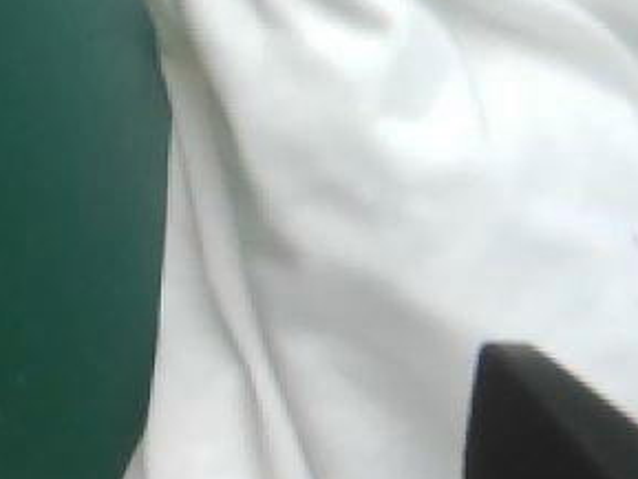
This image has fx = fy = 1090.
**Question:** Depth-wise, the spot at pixel (586, 453) or the spot at pixel (259, 177): which comes first?
[A] the spot at pixel (259, 177)
[B] the spot at pixel (586, 453)
**Answer:** [B]

**Question:** In this picture, how far from the camera is the spot at pixel (285, 371)?
[A] 0.16m
[B] 0.08m
[C] 0.32m
[D] 0.04m
**Answer:** [C]

**Question:** Measure the straight-line distance from the spot at pixel (376, 285) to the spot at pixel (259, 177).
[A] 0.08m
[B] 0.05m
**Answer:** [B]

**Question:** Distance of the spot at pixel (376, 285) from the lens?
[A] 1.64m
[B] 0.75m
[C] 0.34m
**Answer:** [C]

**Question:** what is distance of the spot at pixel (338, 135) to the camera
[A] 0.55m
[B] 0.35m
[C] 0.23m
**Answer:** [B]

